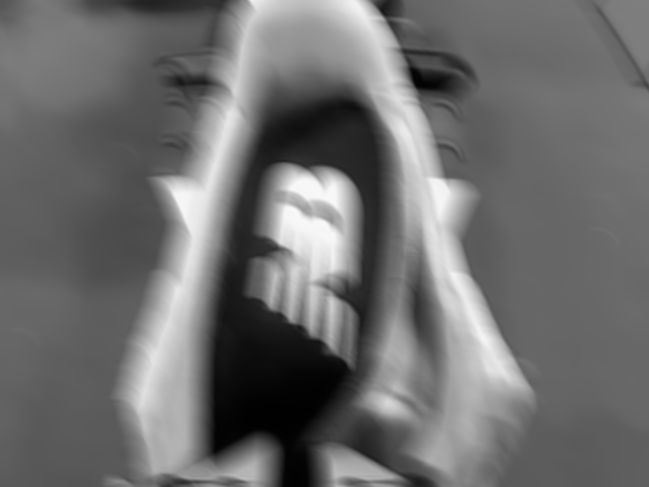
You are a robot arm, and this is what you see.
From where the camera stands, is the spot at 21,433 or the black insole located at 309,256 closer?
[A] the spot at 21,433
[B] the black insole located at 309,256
[B] the black insole located at 309,256

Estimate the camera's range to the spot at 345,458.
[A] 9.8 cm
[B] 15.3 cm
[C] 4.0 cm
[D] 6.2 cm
[A] 9.8 cm

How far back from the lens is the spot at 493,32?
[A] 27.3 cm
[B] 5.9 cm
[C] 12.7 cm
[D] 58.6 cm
[A] 27.3 cm

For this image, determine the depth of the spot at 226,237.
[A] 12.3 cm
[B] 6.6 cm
[A] 12.3 cm

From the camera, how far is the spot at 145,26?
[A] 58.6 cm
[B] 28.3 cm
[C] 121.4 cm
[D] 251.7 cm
[B] 28.3 cm

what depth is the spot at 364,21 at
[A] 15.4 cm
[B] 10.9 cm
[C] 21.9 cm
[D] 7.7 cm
[B] 10.9 cm

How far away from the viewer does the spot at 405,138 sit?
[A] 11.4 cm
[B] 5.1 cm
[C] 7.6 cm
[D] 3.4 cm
[A] 11.4 cm

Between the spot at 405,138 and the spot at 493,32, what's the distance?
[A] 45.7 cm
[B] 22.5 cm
[B] 22.5 cm

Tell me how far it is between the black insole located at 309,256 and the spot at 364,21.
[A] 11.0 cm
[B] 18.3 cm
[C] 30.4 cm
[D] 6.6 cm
[D] 6.6 cm

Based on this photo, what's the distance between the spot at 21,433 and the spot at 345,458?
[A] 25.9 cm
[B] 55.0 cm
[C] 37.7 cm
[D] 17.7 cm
[D] 17.7 cm

